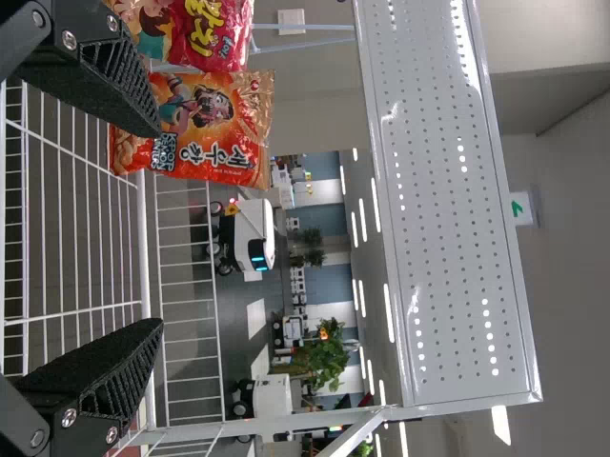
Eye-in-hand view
Does the photo show an orange bag? Answer yes or no. -> yes
Point to the perforated white panel. Not visible? Then just say 'none'. -> (444, 220)
